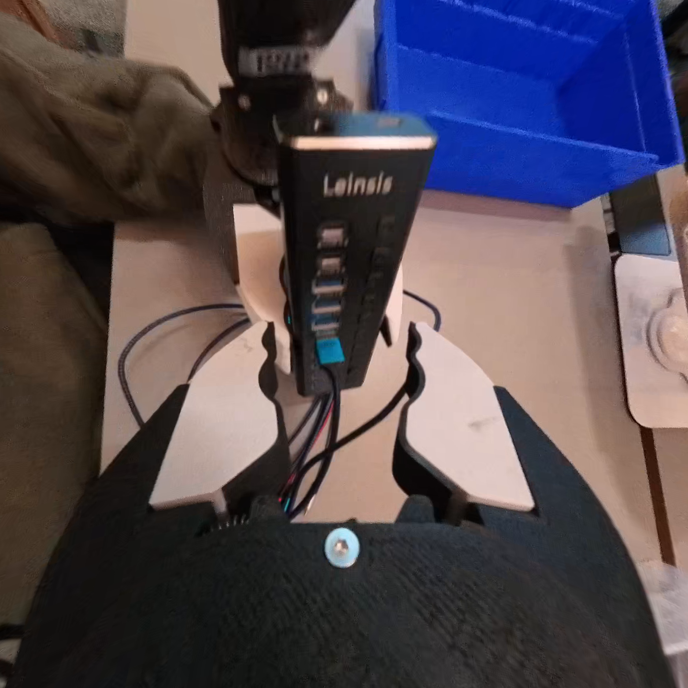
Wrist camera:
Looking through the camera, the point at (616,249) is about 40.6 cm away.
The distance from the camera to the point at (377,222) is 10.5 cm.
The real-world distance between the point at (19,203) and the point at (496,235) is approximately 47.2 cm.
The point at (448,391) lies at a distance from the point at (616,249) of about 49.0 cm.
